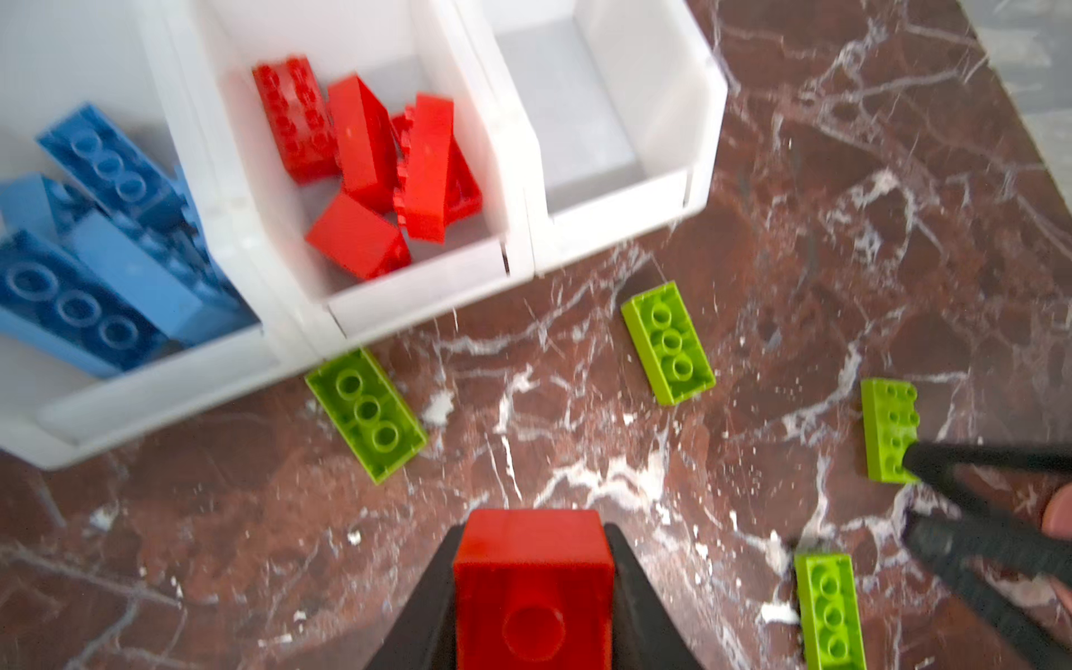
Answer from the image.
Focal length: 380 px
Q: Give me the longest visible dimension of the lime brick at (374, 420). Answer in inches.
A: Best guess, 2.5 inches.
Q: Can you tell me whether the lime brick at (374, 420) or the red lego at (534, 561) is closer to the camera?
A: Pretty sure it's the red lego.
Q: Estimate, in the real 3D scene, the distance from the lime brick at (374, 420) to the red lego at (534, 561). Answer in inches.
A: I'd say 6.0 inches.
